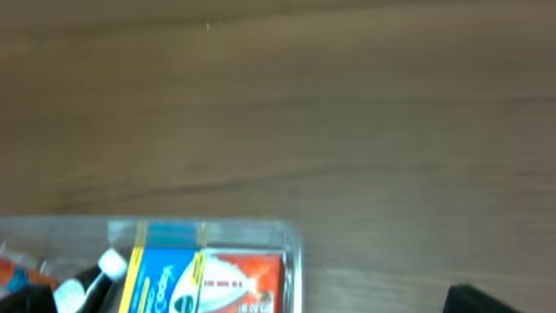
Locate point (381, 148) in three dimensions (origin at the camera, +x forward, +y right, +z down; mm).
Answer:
(477, 117, -9)

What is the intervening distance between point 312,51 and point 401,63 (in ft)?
0.382

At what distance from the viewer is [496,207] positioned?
1.407 ft

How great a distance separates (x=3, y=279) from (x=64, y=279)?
7.7 cm

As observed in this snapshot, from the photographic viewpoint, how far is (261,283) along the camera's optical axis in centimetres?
34.2

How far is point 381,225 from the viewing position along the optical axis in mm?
433

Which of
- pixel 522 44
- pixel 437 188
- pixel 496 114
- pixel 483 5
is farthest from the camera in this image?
pixel 483 5

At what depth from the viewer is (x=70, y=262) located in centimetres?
45.0

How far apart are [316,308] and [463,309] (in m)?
0.332

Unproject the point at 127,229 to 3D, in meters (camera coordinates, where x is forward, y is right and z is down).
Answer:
(0.420, -0.161, 0.078)

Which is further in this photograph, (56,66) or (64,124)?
(56,66)

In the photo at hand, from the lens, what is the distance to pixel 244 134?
50.9 cm

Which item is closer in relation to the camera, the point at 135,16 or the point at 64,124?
the point at 64,124

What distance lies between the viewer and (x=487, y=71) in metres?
0.510

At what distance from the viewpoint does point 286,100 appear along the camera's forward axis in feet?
1.728

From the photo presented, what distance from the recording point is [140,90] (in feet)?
1.858

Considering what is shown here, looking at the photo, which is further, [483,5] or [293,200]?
[483,5]

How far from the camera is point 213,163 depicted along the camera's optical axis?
1.621 feet

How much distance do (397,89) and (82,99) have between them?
0.437 metres

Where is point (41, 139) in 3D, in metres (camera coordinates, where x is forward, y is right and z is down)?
(0.545, -0.333, -0.024)

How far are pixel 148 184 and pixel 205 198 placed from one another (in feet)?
0.259

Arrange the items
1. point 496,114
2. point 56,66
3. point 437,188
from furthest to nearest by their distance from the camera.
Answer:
point 56,66
point 496,114
point 437,188

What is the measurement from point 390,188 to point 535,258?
144 millimetres
